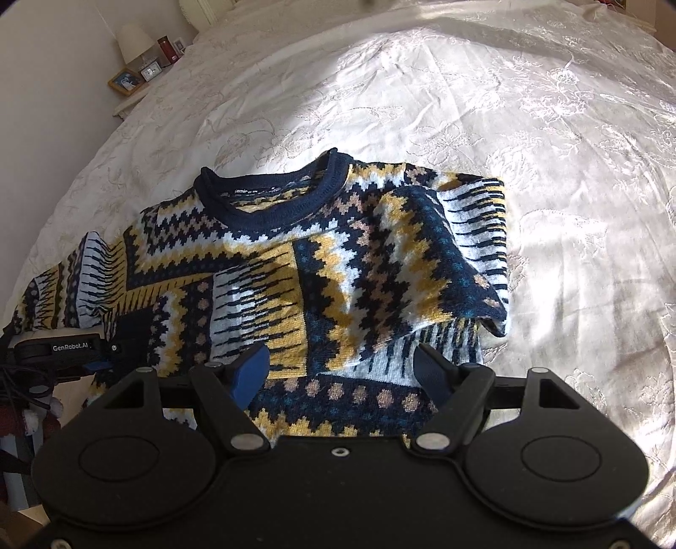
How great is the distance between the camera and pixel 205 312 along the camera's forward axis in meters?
0.26

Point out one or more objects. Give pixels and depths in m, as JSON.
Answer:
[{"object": "bed", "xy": [549, 148], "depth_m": 0.243}, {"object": "sweater", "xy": [320, 270], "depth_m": 0.249}]

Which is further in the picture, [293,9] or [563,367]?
[293,9]

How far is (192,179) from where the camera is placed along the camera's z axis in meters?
0.37

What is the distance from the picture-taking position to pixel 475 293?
167 mm

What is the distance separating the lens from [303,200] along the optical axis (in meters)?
0.29

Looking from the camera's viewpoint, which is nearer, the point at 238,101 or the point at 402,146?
the point at 402,146

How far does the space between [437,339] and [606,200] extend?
7.97 inches

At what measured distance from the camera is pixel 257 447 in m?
0.05

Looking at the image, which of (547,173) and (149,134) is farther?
(149,134)

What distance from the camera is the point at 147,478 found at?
3.9cm

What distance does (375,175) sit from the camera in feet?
0.93

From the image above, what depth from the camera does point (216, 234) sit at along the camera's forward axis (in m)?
0.31

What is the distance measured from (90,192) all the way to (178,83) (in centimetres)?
43.6

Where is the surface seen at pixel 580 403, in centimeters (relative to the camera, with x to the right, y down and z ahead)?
(6.5, 3.4, 6.2)

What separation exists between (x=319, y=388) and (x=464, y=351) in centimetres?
10.0

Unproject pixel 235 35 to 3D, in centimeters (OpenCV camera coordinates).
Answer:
(-36.7, -83.1, 79.2)
